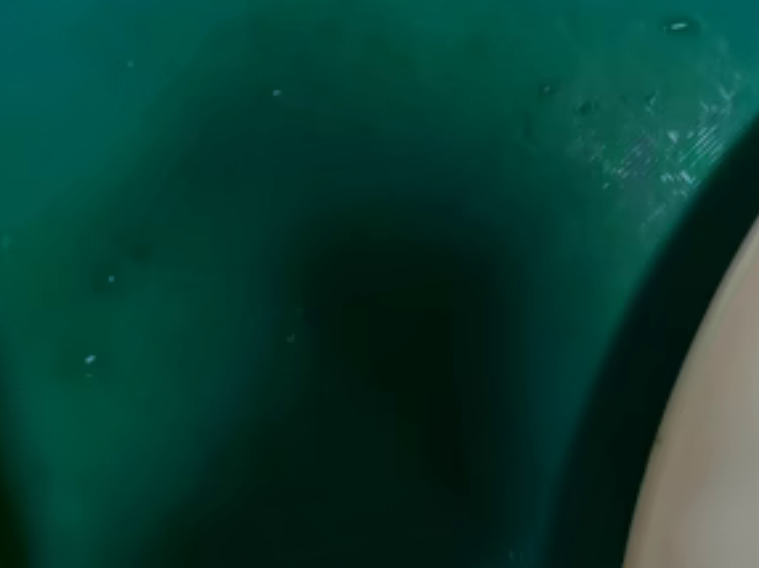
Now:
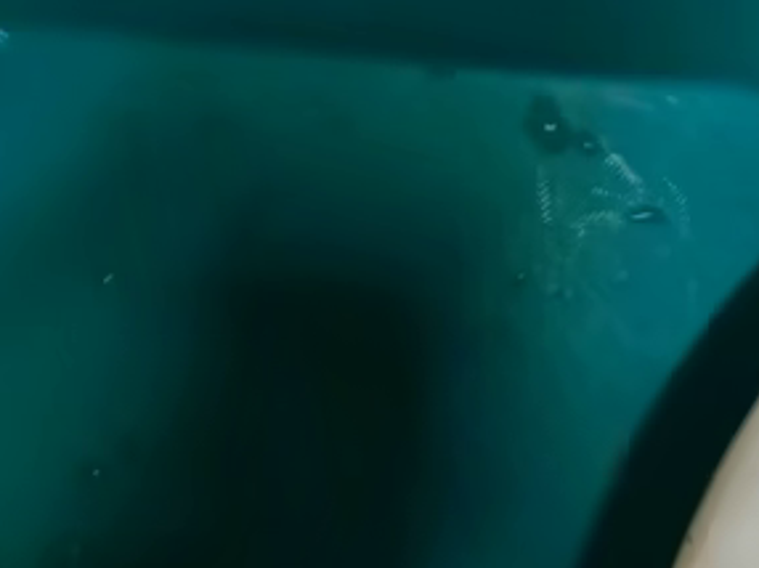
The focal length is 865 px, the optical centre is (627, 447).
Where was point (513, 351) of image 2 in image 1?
[534, 167]
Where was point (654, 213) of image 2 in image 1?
[689, 24]
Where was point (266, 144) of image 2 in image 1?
out of view
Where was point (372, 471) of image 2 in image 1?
[387, 287]
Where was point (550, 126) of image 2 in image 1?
out of view
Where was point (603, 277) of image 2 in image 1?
[630, 90]
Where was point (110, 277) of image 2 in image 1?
[122, 69]
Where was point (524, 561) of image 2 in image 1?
[542, 393]
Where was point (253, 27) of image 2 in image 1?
out of view
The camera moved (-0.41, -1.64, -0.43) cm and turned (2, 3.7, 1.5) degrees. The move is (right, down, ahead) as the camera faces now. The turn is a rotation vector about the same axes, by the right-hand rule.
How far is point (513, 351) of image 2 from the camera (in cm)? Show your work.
Same point in image 1: (534, 167)
Lens distortion: small
Without the rotation = (534, 167) rotated by (-2, -3.7, -1.5) degrees = (471, 201)
Disparity in y = 201 - 351 = -150 px
Pixels from centre = 201 - 447 = -246 px
Depth = (focal length * move down - pixels from centre * move ahead) / disparity = (865 * (-1.64) - (-246) * (-0.43)) / (-150) = (-1418.6 - 105.78) / (-150) = -1524.38 / (-150) = 10.2 cm
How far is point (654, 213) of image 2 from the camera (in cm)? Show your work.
Same point in image 1: (689, 24)
Lens distortion: small
Without the rotation = (689, 24) rotated by (-2, -3.7, -1.5) degrees = (622, 61)
Disparity in y = 61 - 213 = -152 px
Pixels from centre = 61 - 447 = -386 px
Depth = (focal length * move down - pixels from centre * move ahead) / disparity = (865 * (-1.64) - (-386) * (-0.43)) / (-152) = (-1418.6 - 165.98) / (-152) = -1584.58 / (-152) = 10.4 cm
